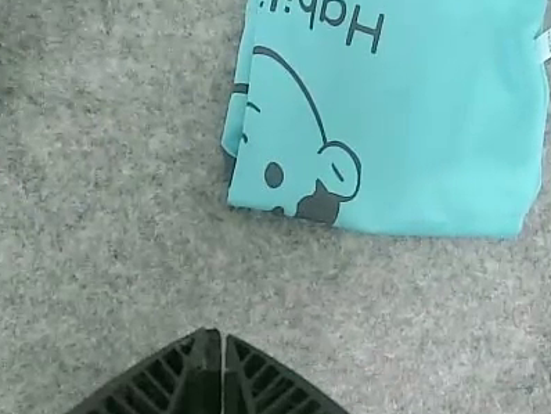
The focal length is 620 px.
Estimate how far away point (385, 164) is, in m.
0.286
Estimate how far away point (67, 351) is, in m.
0.272
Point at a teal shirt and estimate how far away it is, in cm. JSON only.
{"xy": [391, 94], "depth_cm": 28.5}
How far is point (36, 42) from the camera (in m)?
0.272
